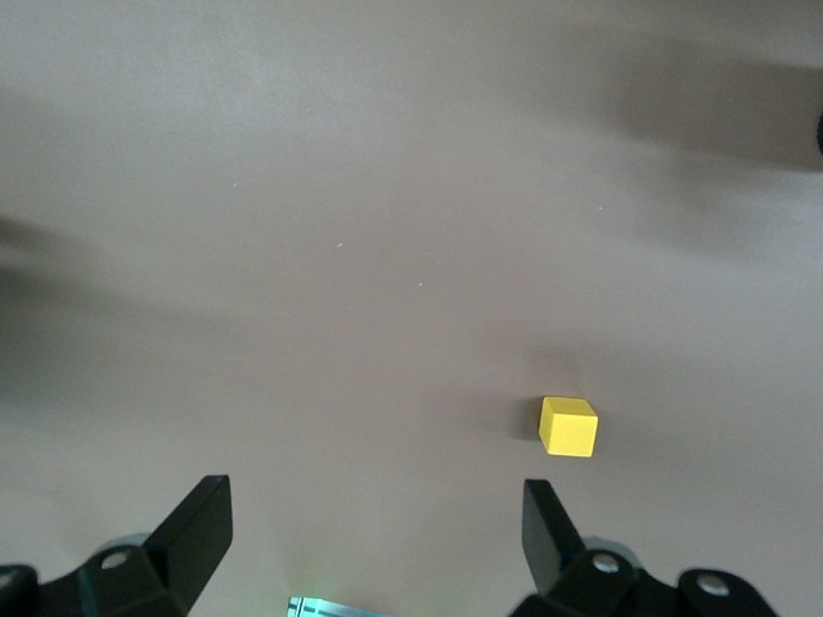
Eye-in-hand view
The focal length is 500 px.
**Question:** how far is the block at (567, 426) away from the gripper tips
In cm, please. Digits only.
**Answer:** 42.9

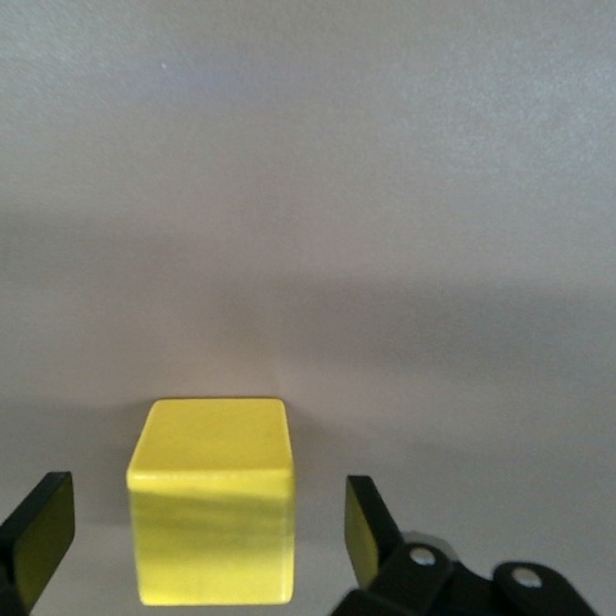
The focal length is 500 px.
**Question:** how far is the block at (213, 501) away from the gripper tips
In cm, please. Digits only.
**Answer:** 1.1

